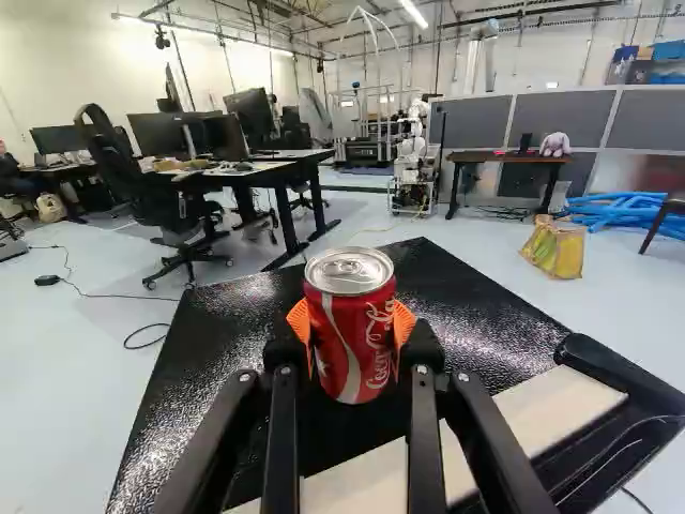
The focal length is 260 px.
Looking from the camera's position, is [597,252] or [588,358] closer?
[588,358]

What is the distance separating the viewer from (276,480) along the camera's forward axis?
0.083m

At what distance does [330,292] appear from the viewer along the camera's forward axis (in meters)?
0.149

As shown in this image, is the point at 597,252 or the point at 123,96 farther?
the point at 123,96

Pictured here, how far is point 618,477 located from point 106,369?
182.1 centimetres

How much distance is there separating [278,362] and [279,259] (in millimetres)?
2096

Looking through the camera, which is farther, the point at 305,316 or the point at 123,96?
the point at 123,96

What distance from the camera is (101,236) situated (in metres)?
3.027

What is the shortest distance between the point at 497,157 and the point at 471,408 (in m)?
2.962

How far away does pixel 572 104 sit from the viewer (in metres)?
2.510

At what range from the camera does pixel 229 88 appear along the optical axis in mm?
5629

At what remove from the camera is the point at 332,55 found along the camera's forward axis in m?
6.249

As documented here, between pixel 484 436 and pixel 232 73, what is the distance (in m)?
7.465

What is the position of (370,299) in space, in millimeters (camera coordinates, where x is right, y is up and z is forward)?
(11, -19, 149)

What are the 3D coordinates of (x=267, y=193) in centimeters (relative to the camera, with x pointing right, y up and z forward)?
(-137.7, 119.5, 414.4)

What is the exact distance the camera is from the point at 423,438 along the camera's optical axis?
96 millimetres

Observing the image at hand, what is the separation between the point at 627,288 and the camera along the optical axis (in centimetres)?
164.2

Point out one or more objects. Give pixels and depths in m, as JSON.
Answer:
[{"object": "red can", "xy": [349, 333], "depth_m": 0.159}, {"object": "desk", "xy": [502, 160], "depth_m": 2.441}, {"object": "yellow bag", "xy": [557, 247], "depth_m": 1.751}]
